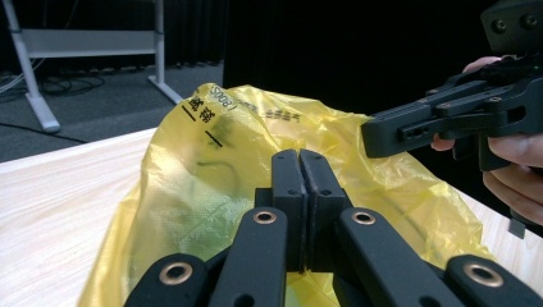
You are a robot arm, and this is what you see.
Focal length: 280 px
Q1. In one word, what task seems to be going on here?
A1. Bagging

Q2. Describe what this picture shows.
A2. A black gripper with its fingers together is in front of a translucent yellow plastic bag on a light wooden table, while a hand holds another black gripper device on the right.

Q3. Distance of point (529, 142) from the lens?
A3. ~15.6 cm.

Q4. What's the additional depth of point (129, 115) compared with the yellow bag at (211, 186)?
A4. ~151.1 cm.

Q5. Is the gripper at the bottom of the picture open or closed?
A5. The gripper's fingers are closed together.

